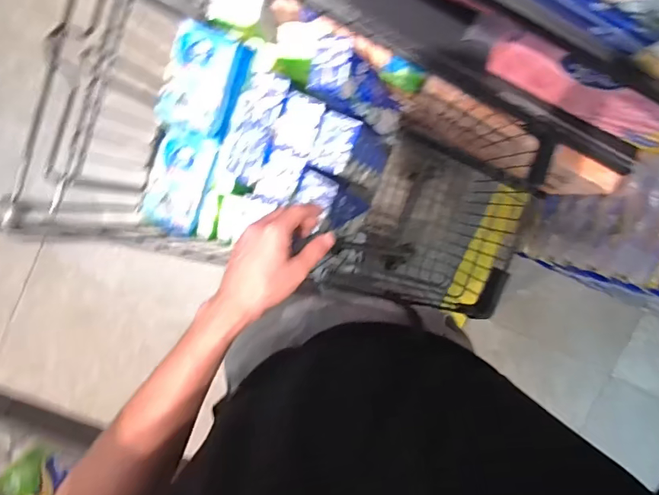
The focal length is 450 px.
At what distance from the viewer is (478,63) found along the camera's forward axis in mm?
847

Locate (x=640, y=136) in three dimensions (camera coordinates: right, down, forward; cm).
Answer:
(58.0, -20.6, 78.2)

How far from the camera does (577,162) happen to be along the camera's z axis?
922 mm

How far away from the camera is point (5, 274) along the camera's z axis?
1.374 m

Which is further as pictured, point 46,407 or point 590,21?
point 46,407

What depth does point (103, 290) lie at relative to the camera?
1.377 meters

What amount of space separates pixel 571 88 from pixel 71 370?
148.8cm

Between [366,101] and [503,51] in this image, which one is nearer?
[366,101]

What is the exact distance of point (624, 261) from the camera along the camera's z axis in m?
0.818

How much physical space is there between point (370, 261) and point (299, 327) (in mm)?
664

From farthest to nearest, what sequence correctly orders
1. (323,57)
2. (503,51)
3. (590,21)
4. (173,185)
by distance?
(503,51) > (173,185) > (323,57) > (590,21)

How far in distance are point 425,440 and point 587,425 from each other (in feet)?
4.365

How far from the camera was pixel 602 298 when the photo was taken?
50.33 inches

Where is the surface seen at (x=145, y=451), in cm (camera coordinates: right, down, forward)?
(-14.4, 16.1, 36.9)

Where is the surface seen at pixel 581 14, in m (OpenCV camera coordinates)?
(0.292, -0.268, 0.491)

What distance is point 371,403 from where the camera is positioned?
374 mm

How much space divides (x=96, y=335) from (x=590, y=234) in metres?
1.369

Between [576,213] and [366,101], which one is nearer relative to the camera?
[366,101]

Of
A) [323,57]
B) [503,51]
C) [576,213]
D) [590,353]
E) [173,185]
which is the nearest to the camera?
[323,57]

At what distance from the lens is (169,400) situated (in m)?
0.385

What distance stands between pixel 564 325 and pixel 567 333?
2.7cm

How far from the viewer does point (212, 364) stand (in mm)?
412

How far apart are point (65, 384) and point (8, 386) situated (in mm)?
149
